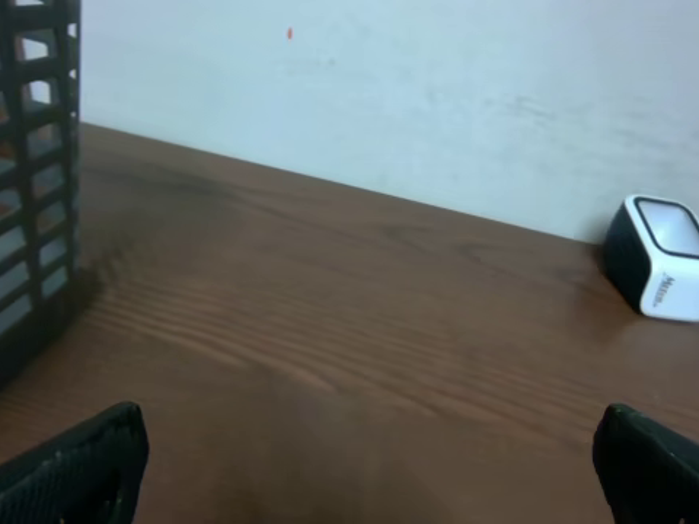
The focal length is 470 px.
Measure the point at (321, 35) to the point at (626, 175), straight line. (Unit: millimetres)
Around 396 millimeters

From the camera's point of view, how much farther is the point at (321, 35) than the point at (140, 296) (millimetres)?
Around 174 millimeters

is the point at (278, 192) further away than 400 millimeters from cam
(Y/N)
Y

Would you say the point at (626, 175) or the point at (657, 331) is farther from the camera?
The point at (626, 175)

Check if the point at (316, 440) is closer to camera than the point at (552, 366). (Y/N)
Y

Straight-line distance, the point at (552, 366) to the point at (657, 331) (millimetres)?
Around 151 millimeters

